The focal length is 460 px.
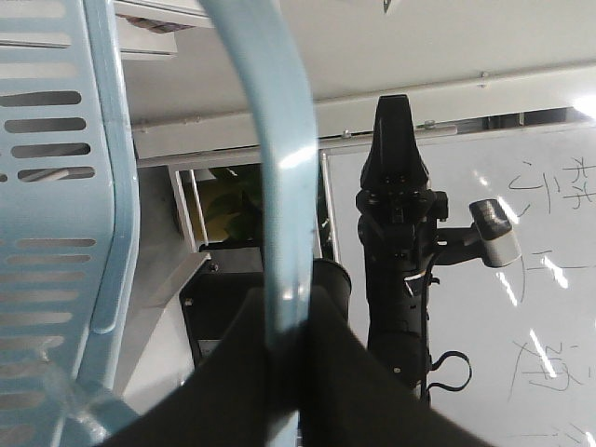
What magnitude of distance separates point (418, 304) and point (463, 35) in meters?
0.854

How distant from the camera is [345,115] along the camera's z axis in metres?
1.178

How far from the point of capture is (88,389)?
233 millimetres

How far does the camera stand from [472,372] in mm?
1232

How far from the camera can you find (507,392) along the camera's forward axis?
1.229m

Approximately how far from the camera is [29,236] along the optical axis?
27.6 cm

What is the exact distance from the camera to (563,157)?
3.328 feet

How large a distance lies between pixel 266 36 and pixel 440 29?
111.5cm

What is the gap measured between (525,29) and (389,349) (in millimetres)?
910

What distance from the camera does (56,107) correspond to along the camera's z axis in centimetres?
26.4

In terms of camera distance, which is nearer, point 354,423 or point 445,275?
point 354,423

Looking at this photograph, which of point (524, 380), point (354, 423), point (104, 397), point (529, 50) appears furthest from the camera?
point (524, 380)

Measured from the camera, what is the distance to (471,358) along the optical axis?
121.8 cm

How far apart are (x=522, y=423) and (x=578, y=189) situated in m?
0.666

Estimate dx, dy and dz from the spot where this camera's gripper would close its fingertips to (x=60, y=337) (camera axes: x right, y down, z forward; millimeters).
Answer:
(-120, 42, 121)

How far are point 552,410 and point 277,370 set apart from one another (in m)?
1.423

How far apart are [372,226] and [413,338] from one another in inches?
4.46

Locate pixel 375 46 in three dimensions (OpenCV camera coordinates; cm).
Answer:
(21.1, -37.2, 110.9)

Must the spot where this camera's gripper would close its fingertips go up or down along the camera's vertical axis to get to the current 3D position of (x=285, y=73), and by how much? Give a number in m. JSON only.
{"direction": "up", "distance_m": 0.051}

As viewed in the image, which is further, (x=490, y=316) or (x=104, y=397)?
(x=490, y=316)

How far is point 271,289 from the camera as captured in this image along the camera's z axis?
0.089 meters

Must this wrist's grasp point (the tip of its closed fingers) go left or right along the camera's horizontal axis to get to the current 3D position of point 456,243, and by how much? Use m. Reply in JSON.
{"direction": "right", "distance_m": 0.142}

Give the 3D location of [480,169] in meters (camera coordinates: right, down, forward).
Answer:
(0.443, -0.073, 1.064)

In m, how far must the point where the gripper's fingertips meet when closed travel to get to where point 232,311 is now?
0.366

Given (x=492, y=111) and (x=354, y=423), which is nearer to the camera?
(x=354, y=423)

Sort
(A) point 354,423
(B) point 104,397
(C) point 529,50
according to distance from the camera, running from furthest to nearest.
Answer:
(C) point 529,50 → (B) point 104,397 → (A) point 354,423

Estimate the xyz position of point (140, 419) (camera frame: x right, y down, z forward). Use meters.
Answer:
(-0.020, 0.030, 0.064)
